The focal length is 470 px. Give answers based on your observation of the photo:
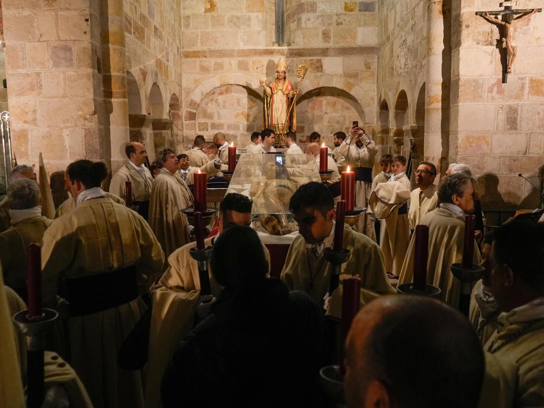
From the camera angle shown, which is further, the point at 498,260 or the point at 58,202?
the point at 58,202

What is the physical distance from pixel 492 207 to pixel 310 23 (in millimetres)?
8833

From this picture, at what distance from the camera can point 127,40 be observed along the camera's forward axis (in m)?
8.11

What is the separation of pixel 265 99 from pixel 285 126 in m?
0.92

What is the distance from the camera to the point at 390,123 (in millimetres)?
11529

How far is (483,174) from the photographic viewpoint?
6271mm

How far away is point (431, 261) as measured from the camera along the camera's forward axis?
321cm

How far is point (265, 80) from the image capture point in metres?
13.3

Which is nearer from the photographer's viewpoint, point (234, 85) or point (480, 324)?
point (480, 324)

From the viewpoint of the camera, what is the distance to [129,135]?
7371mm

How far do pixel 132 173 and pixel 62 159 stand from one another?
3.61ft

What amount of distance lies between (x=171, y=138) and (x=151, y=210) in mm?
6670

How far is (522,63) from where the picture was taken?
5.98 metres

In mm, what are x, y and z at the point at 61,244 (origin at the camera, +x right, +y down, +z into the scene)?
(-1247, 238, 2796)

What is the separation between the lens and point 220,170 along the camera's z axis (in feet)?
16.5

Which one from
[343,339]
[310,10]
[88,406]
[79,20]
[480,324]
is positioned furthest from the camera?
[310,10]

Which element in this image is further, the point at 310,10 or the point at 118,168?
the point at 310,10

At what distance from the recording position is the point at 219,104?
13.7 meters

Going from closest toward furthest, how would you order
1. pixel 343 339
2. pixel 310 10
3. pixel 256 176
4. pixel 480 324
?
pixel 343 339
pixel 480 324
pixel 256 176
pixel 310 10

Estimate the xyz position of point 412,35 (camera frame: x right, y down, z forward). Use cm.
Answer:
(270, -324, 904)

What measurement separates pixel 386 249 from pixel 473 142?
72.3 inches

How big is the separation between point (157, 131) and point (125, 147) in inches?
201

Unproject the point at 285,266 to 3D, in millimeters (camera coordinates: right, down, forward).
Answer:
(79, 376, 2814)
